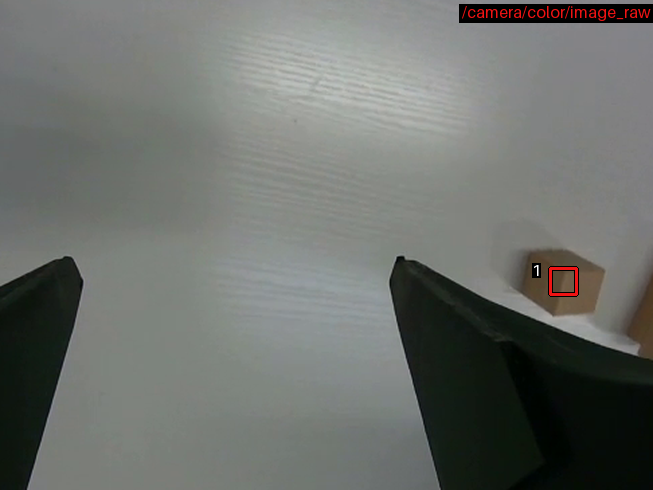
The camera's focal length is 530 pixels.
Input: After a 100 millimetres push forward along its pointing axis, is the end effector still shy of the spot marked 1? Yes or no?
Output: no
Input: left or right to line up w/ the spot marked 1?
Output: right
